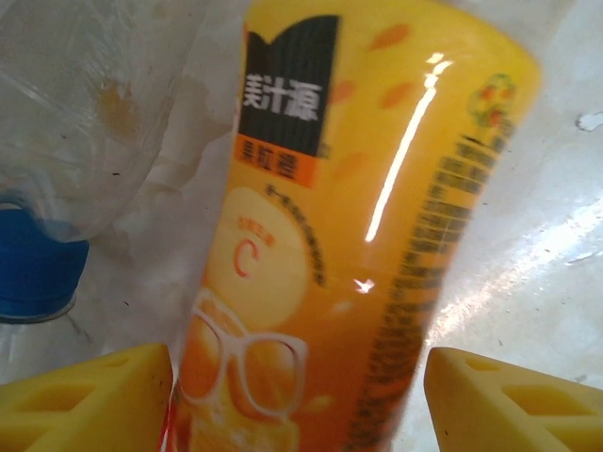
When the orange juice bottle seen at x=382, y=107 is moved over to the blue cap seen at x=40, y=267, does it end up farther from the camera or closer to it?

farther

Toward the orange juice bottle seen at x=382, y=107: must the blue cap seen at x=40, y=267 shift left or right in the frame?

right

The orange juice bottle seen at x=382, y=107 stays where it is. Does the blue cap seen at x=40, y=267 need to move up or down in the image to get there?

up

